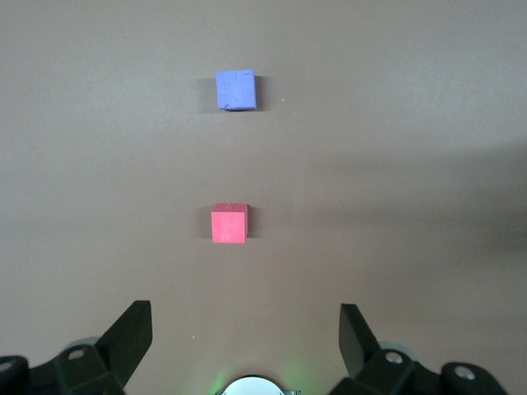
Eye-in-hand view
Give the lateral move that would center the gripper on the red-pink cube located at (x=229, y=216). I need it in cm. 5.6 centimetres left
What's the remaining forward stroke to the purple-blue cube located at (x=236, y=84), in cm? 37.4 centimetres
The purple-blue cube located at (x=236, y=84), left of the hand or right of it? Left
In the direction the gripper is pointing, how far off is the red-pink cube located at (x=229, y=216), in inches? 16.1 inches
